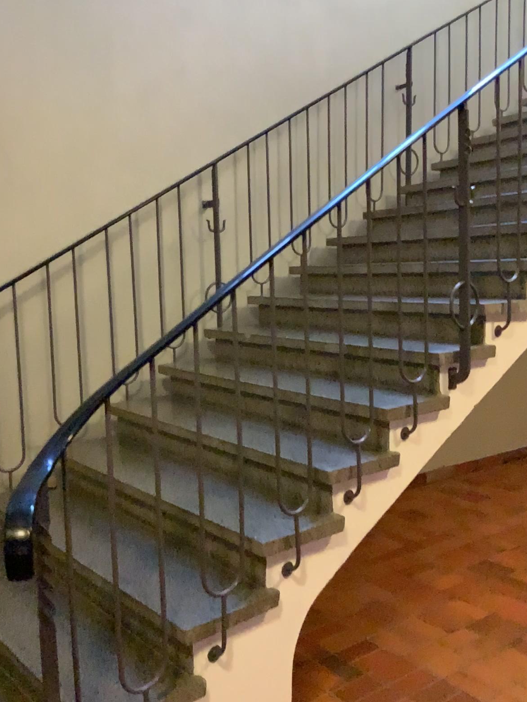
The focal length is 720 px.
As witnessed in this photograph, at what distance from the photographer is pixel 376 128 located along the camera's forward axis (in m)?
4.75

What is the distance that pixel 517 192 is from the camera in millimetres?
3689

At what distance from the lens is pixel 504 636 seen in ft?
10.4

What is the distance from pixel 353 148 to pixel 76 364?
2307 millimetres

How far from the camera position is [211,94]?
4.05 m

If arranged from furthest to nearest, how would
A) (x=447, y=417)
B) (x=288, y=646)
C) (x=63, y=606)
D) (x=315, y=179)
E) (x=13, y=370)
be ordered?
(x=315, y=179) > (x=13, y=370) > (x=447, y=417) > (x=288, y=646) > (x=63, y=606)

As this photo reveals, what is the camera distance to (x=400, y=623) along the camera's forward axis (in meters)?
3.30

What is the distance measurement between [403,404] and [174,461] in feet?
3.23

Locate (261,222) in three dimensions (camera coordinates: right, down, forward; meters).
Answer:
(-0.01, -0.77, 4.33)

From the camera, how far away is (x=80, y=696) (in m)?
1.98

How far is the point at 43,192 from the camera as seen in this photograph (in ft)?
11.5

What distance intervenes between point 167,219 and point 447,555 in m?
2.42

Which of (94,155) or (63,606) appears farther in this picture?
(94,155)

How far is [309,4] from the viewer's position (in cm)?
444

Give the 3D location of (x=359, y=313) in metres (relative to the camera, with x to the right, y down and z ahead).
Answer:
(0.42, -0.16, 3.13)

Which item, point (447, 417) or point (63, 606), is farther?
point (447, 417)

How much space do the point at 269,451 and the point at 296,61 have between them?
2701 mm

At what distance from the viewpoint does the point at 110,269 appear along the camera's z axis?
3.75m

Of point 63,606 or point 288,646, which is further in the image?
point 288,646

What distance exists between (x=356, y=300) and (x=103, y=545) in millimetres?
1501

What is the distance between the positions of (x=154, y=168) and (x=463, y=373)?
2.05 metres

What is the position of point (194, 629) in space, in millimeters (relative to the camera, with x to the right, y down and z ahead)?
(-195, 793, 2053)

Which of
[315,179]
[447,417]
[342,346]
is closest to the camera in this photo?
[447,417]
